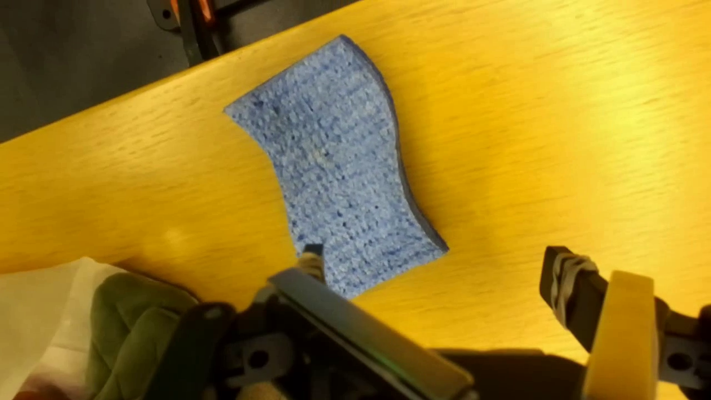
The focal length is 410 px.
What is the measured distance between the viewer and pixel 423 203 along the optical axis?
0.211m

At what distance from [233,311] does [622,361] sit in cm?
9.0

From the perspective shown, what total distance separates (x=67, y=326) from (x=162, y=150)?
12.5cm

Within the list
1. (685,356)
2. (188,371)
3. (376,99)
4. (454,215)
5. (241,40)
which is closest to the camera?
(188,371)

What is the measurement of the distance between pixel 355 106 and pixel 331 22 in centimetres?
4.6

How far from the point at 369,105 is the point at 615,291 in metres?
0.116

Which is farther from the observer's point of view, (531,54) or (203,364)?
(531,54)

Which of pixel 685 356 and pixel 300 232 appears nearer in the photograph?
pixel 685 356

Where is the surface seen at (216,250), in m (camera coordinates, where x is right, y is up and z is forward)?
(-0.080, -0.028, 0.233)

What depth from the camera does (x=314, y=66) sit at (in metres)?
0.177

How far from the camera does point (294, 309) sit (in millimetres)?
107

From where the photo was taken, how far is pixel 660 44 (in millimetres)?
178

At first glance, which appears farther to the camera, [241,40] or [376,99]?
[241,40]

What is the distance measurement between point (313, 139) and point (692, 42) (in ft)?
0.559

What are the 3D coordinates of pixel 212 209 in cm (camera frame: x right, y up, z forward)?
(-8.0, -0.4, 22.7)

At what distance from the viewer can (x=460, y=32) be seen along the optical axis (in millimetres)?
188

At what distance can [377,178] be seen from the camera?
7.55 inches

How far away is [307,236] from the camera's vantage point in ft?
0.663

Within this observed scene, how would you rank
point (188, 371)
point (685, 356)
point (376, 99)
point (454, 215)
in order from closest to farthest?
point (188, 371) < point (685, 356) < point (376, 99) < point (454, 215)

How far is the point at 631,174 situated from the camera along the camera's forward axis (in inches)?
7.60

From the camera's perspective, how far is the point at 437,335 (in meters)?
0.228

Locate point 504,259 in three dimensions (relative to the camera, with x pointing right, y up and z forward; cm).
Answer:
(7.7, -3.0, 21.2)
